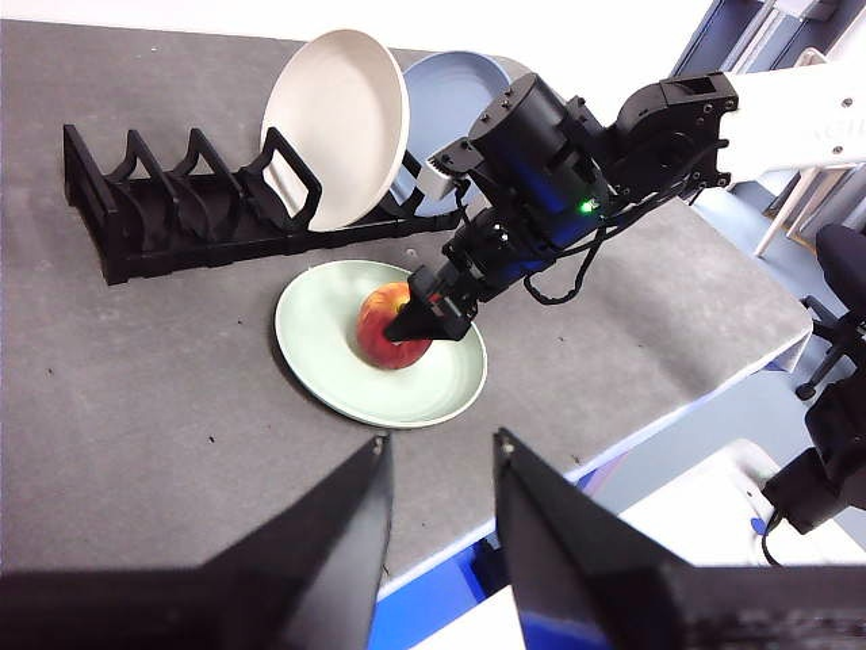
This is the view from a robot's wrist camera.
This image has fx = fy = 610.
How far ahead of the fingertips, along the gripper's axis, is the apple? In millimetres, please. about 383 mm
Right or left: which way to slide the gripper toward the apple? left
